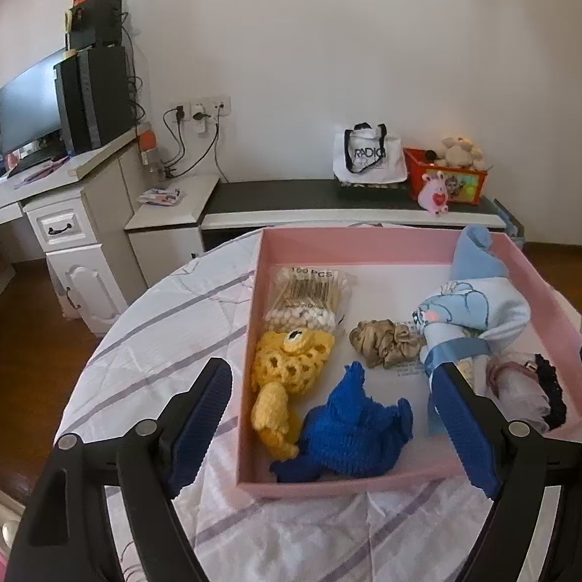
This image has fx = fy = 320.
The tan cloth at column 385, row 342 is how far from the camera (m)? 0.301 m
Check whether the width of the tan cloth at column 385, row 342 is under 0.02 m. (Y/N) N
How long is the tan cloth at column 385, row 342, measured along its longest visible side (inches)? 2.7 in
